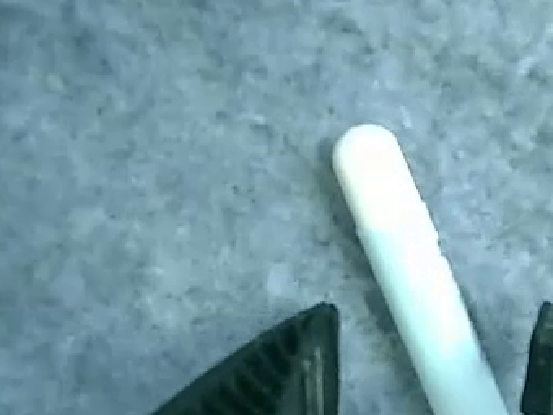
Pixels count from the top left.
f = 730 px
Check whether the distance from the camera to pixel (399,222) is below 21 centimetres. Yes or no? Yes
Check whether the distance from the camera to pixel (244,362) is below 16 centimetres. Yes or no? Yes
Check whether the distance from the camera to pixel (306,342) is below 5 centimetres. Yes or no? No
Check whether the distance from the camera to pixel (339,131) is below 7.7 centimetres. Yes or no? No
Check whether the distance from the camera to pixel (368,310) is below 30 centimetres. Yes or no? Yes
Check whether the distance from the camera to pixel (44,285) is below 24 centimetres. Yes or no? Yes
